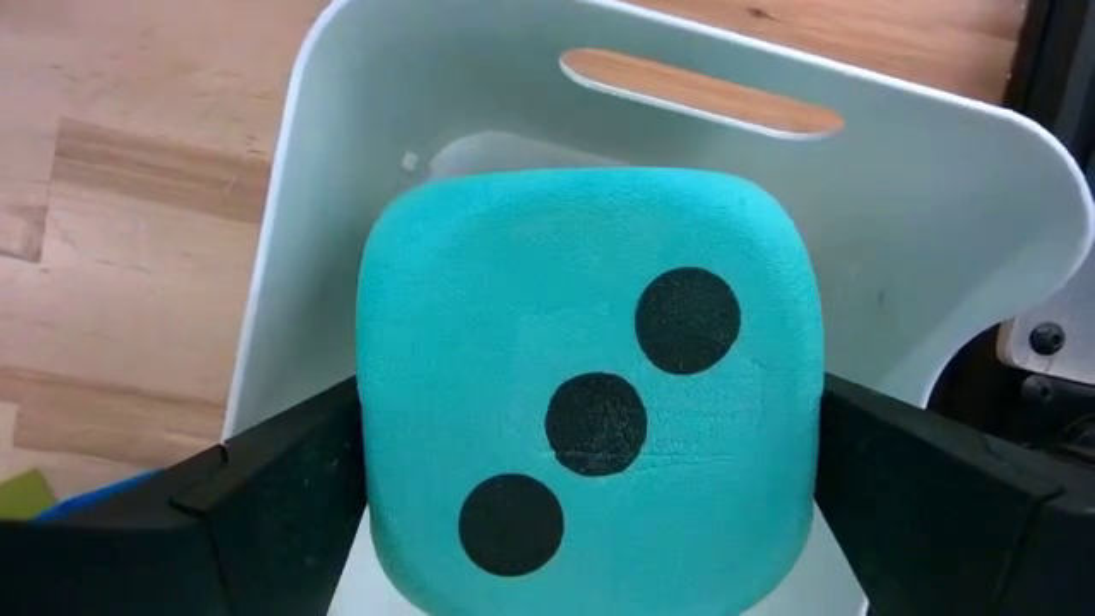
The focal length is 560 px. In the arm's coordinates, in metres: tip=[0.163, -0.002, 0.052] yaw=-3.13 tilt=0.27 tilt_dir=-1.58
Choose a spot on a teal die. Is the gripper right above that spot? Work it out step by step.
Teal die: pixel (589, 377)
Where the gripper would land: (598, 400)
Gap right in the image: about -0.004 m
Gap up in the image: about 0.009 m
Image right, in the arm's axes = (cos(yaw), sin(yaw)) = (cos(-3.13), sin(-3.13)) = (-1.000, -0.012)
Image up, in the arm's axes = (-sin(yaw), cos(yaw)) = (0.012, -1.000)
Move = gap right * image right + gap up * image up = -0.004 * (-1.000, -0.012) + 0.009 * (0.012, -1.000) = (0.004, -0.009) m
New position = tip + move = (0.163, -0.002) + (0.004, -0.009) = (0.167, -0.011) m
Distance to move = sqrt(0.004^2 + (-0.009)^2) = 0.010 m
Lined up (within 0.02 m)? 0.010 < 0.02, so yes
